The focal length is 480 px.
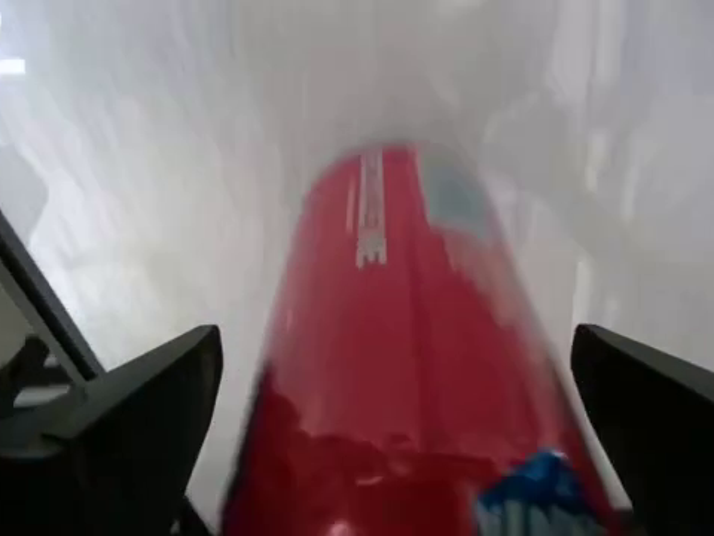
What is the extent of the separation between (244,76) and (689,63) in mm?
123

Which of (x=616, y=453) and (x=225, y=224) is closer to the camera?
(x=616, y=453)

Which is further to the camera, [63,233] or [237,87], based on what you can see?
[63,233]

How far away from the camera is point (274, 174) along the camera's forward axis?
6.06 inches

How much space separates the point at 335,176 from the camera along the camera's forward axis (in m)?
0.152

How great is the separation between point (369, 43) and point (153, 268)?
0.111 m

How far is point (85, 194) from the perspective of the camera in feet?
0.525

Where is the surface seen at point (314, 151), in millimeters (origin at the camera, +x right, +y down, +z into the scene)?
(-13, -36, 149)

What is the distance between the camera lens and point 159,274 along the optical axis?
0.590 feet

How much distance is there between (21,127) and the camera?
0.482ft

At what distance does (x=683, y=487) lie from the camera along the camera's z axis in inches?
3.09

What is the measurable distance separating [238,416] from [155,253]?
9.5 centimetres

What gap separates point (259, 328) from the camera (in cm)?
19.4

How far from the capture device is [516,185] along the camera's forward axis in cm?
15.3

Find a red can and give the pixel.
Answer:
(402,358)

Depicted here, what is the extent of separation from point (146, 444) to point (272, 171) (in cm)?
10.0

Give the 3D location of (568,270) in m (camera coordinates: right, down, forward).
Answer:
(0.076, 0.001, 0.172)
